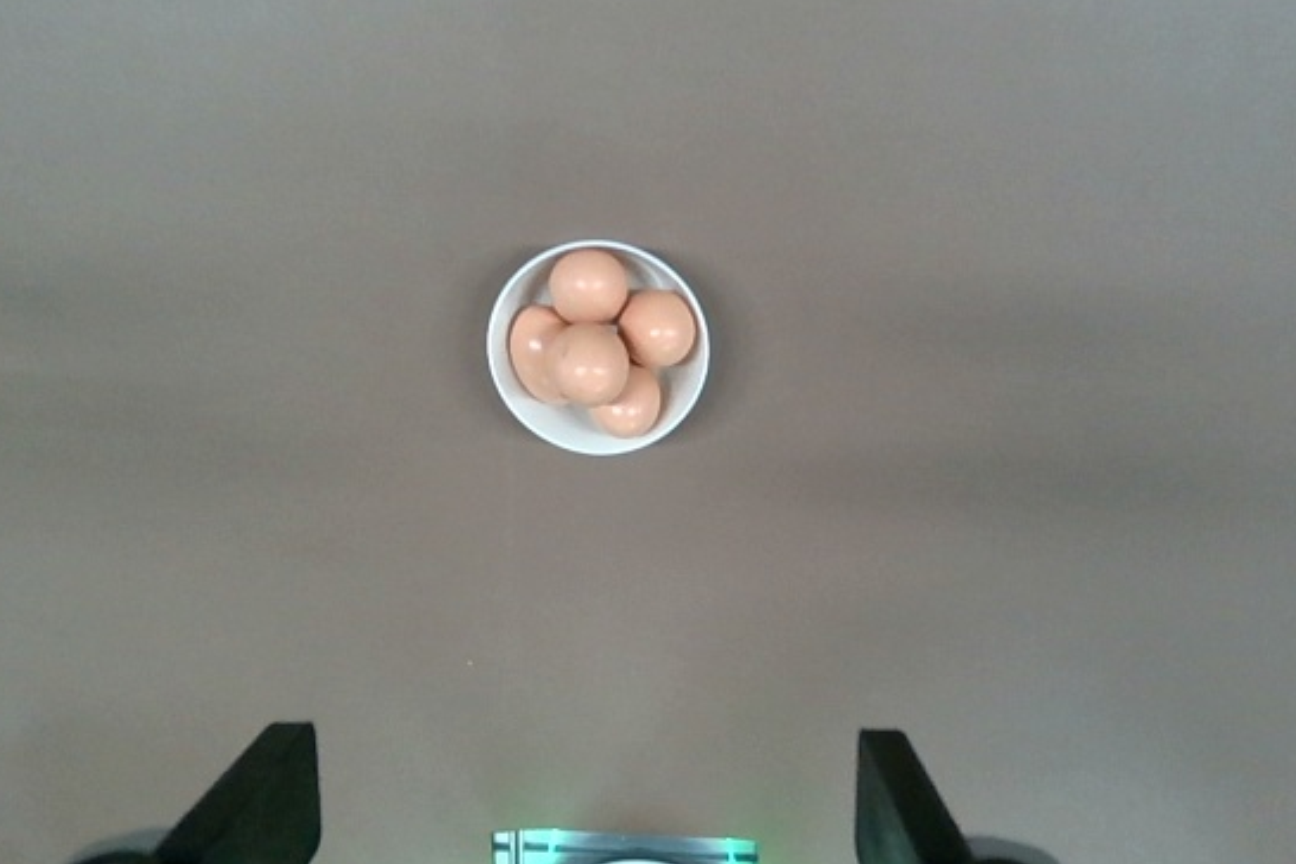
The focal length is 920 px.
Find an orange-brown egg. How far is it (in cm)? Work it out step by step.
Position in the image: (658, 326)
Opposite edges: (620, 328), (696, 328)
Span in pixels = 696 - 620 = 76 px
Actual span ~ 4.0 cm
Depth = focal length * actual span / span in pixels = 920 * 4.0 / 76 = 48.4 cm
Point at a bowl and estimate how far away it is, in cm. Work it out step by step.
Position in the image: (568, 428)
Opposite edges: (487, 347), (708, 347)
Span in pixels = 708 - 487 = 221 px
Actual span ~ 12.1 cm
Depth = focal length * actual span / span in pixels = 920 * 12.1 / 221 = 50.4 cm
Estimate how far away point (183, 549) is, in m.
0.59
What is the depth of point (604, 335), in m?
0.47
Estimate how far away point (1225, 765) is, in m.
0.64
